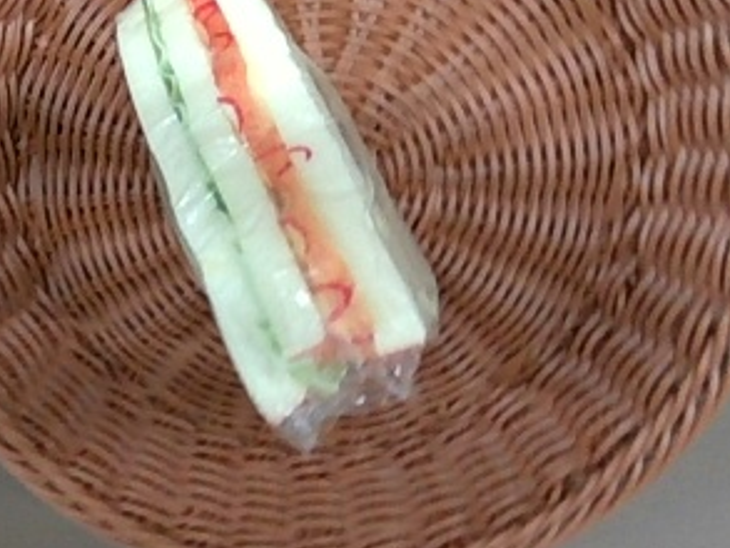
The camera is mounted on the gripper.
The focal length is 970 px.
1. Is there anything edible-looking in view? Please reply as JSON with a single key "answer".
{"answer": "yes"}
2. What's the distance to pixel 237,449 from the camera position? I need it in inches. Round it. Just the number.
15
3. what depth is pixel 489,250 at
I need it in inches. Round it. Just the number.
14
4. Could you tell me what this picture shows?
A sandwich in clear plastic wrap, with green and orange-red fillings, lies in a round brown woven basket.
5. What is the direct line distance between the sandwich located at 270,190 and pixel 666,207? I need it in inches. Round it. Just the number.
6
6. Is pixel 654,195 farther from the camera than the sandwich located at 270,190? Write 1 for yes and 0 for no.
1
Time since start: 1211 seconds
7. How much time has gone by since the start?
1211 seconds have gone by since the start.
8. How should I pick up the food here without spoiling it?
Gently, without squeezing it.
